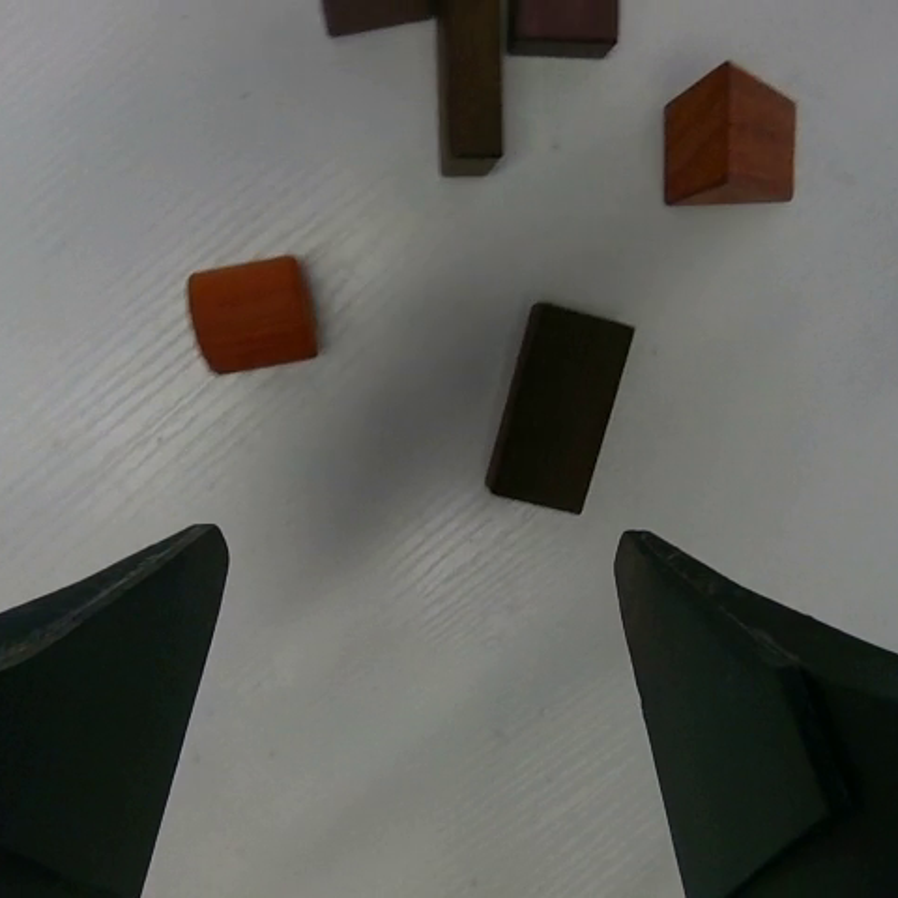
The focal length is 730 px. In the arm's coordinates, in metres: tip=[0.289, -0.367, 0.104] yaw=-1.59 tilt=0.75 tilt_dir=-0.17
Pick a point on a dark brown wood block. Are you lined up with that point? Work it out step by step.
Dark brown wood block: pixel (573, 350)
Where the gripper would land, going straight down: (396, 477)
Offset right in the image ≈ 0.049 m
Offset up in the image ≈ 0.039 m
Image right, in the arm's axes = (cos(yaw), sin(yaw)) = (cos(-1.59), sin(-1.59)) = (-0.019, -1.000)
Image up, in the arm's axes = (-sin(yaw), cos(yaw)) = (1.000, -0.019)
Move = offset right × image right + offset up × image up = 0.049 × (-0.019, -1.000) + 0.039 × (1.000, -0.019) = (0.038, -0.050) m
Goal = tip + move = (0.289, -0.367) + (0.038, -0.050) = (0.327, -0.417) m
Length of the move = √(0.038² + (-0.050)²) = 0.063 m
Lined up (within 0.02 m)? 0.063 ≥ 0.02, so no
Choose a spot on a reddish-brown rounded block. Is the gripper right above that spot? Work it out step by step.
Reddish-brown rounded block: pixel (253, 309)
Where the gripper would land, going straight down: (396, 477)
Offset right in the image ≈ -0.038 m
Offset up in the image ≈ 0.049 m
Image right, in the arm's axes = (cos(yaw), sin(yaw)) = (cos(-1.59), sin(-1.59)) = (-0.019, -1.000)
Image up, in the arm's axes = (-sin(yaw), cos(yaw)) = (1.000, -0.019)
Move = offset right × image right + offset up × image up = -0.038 × (-0.019, -1.000) + 0.049 × (1.000, -0.019) = (0.050, 0.037) m
Goal = tip + move = (0.289, -0.367) + (0.050, 0.037) = (0.339, -0.330) m
Length of the move = √(0.050² + 0.037²) = 0.062 m
Lined up (within 0.02 m)? 0.062 ≥ 0.02, so no
